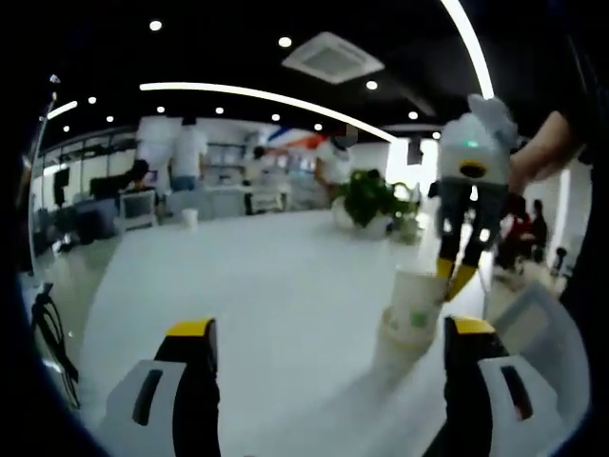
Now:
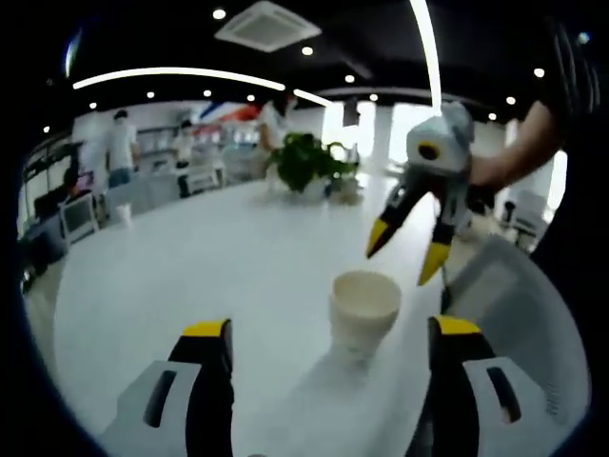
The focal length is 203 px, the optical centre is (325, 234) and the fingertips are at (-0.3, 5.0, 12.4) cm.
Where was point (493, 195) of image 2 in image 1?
[545, 239]
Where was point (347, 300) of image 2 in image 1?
[390, 321]
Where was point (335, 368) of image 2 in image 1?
[369, 387]
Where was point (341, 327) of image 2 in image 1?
[382, 349]
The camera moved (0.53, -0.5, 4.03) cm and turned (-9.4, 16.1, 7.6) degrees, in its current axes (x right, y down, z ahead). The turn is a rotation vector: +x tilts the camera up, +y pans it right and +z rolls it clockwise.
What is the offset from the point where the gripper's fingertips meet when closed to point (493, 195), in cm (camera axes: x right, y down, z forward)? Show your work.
In image 1: (545, 239)
Lens distortion: too large to triangulate
Depth by eye ≈ 18.5 cm
Right of the camera ≈ 20.8 cm
Down from the camera ≈ -4.8 cm
Offset = (right, down, depth) - fingertips = (20.8, -4.8, 18.5) - (-0.3, 5.0, 12.4) = (21.1, -9.8, 6.1) cm
Is that point where the fingertips would close? no
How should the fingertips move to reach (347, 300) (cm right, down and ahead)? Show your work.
In image 1: (390, 321)
Lens distortion: too large to triangulate
Depth by eye ≈ 20.7 cm
Right of the camera ≈ 2.3 cm
Down from the camera ≈ 7.0 cm
Offset = (right, down, depth) - fingertips = (2.3, 7.0, 20.7) - (-0.3, 5.0, 12.4) = (2.6, 2.0, 8.3) cm
Is that point where the fingertips would close? no
